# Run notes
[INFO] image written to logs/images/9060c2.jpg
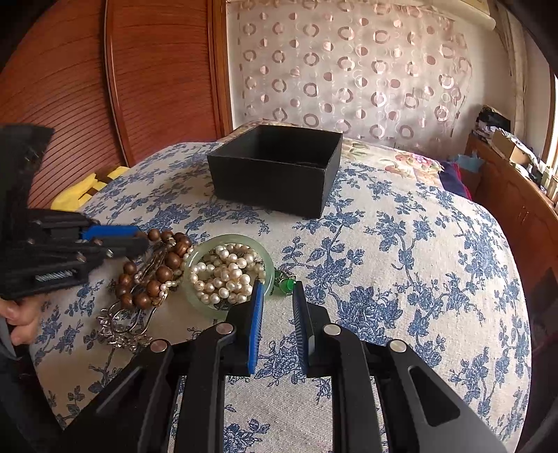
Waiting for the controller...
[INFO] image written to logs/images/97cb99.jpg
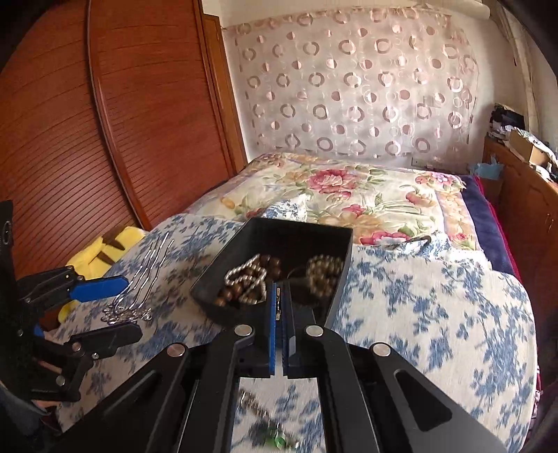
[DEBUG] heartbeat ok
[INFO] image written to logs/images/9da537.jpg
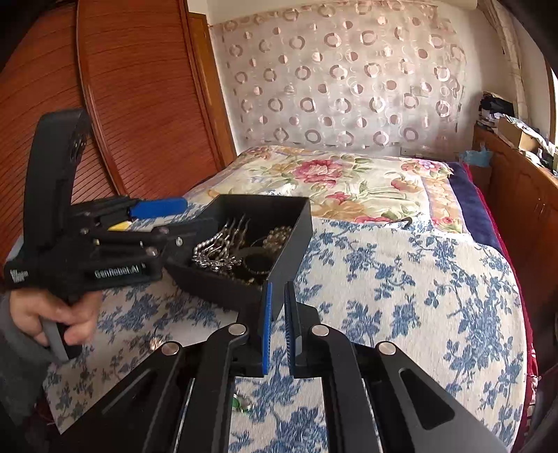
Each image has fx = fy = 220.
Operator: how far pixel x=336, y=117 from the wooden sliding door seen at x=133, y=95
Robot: Best guess: 165.2 centimetres.
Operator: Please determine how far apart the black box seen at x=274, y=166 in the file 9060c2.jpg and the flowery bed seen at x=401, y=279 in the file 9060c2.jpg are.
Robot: Estimated: 15.0 centimetres.
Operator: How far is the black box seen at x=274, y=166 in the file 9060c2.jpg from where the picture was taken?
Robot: Roughly 19.1 centimetres from the viewpoint.
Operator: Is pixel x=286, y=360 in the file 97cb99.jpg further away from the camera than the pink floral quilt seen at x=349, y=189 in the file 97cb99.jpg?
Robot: no
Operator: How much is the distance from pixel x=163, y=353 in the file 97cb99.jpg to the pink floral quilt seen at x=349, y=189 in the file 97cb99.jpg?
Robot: I'd say 104.8 centimetres.
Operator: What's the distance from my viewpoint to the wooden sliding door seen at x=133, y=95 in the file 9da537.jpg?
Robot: The camera is 67.2 centimetres from the wooden sliding door seen at x=133, y=95 in the file 9da537.jpg.
